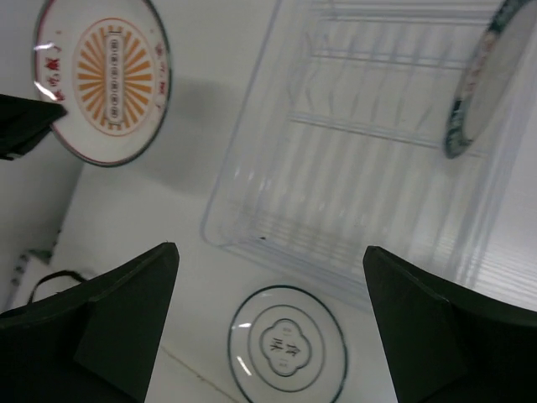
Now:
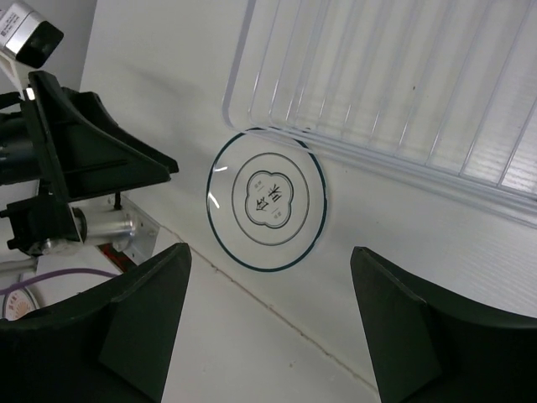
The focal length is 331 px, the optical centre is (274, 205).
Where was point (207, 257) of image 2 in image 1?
[192, 367]
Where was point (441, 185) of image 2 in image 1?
hidden
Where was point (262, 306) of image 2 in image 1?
out of view
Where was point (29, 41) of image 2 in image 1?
moved
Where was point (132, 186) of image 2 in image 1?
moved
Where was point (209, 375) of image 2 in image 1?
out of view
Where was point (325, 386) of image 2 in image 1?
out of view
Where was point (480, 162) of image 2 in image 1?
hidden
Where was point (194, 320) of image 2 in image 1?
out of view
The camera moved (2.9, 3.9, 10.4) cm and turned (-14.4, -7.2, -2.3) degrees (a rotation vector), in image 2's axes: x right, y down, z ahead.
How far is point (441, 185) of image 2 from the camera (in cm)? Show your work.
In image 1: hidden, so can't triangulate
Depth by eye ≈ 31.9 cm
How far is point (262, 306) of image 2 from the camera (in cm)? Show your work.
In image 1: out of view, so can't triangulate
Depth by eye ≈ 43.3 cm
